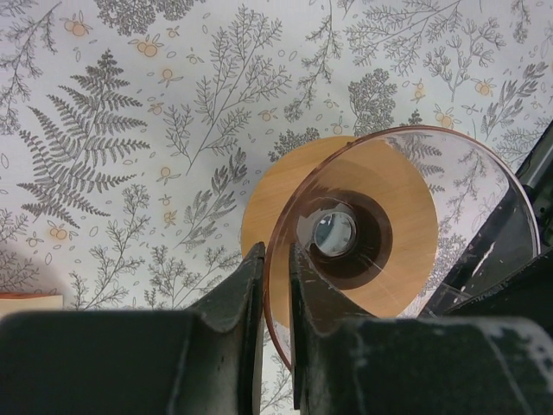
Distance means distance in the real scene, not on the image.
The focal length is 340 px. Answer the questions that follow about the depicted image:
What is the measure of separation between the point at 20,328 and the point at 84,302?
323 millimetres

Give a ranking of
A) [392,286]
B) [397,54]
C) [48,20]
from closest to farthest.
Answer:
[392,286] → [48,20] → [397,54]

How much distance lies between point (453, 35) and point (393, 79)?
3.28 inches

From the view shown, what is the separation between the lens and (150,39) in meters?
0.30

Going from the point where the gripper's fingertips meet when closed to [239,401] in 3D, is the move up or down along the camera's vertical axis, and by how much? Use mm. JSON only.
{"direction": "down", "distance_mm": 21}

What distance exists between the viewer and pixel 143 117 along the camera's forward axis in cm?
30.3

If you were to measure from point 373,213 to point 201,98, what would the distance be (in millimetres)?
196

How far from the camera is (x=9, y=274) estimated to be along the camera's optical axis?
0.963ft

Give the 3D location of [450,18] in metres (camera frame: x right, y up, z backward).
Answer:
(0.177, 0.198, -0.350)

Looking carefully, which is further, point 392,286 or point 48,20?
point 48,20

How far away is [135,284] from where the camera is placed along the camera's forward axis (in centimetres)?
31.4

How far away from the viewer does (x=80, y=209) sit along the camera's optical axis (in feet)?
0.98

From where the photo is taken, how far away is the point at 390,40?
0.34 meters

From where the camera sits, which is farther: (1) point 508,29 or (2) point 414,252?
(1) point 508,29

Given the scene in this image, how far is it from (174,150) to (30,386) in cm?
29.9

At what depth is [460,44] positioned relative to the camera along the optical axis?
354mm

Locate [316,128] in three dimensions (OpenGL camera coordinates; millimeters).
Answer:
(34, 79, -333)

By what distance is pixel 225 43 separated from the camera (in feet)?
1.02

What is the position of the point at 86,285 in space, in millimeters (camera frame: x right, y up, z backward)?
(-178, -70, -306)

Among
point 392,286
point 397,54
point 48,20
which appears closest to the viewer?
point 392,286

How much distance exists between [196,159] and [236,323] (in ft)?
0.88

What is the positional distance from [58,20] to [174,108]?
0.12m

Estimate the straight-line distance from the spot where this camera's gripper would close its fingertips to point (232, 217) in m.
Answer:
0.18

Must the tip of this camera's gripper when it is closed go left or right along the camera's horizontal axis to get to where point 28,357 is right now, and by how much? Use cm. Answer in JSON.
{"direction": "left", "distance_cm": 2.1}

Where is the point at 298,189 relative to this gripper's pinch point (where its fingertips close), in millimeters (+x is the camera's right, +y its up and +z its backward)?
(11, 30, -33)

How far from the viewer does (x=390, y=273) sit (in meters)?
0.21

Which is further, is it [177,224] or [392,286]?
[177,224]
